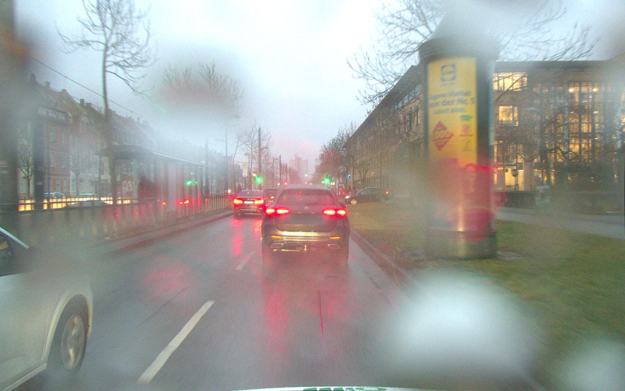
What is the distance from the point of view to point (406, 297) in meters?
7.64

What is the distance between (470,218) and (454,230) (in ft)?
1.29

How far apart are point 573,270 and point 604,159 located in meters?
31.9

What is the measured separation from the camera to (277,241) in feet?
33.8

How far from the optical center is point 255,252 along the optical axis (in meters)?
10.1

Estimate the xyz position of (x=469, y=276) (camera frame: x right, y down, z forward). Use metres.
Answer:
(2.37, 1.25, 8.20)

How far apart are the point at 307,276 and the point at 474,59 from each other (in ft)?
17.5

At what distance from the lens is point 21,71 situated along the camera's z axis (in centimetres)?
931

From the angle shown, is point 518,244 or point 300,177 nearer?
point 300,177

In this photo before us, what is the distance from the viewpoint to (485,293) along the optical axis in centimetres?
670

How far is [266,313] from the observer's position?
397 inches

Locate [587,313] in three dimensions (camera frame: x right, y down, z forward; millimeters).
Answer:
(2852, 1220, 5555)

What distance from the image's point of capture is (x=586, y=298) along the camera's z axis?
6360 millimetres

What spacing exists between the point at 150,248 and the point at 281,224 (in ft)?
16.9

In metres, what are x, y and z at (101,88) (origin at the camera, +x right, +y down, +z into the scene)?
(-6.40, -2.94, 15.57)

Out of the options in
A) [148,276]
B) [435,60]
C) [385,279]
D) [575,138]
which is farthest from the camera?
[575,138]

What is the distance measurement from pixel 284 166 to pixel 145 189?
10.0 meters

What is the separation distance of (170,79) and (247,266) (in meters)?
21.8

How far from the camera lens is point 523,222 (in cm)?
1734

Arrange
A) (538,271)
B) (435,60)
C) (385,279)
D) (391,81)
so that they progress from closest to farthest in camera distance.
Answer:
(538,271) → (385,279) → (435,60) → (391,81)

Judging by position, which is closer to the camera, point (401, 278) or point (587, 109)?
point (401, 278)

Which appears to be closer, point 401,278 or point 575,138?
point 401,278

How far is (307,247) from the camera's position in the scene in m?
10.2
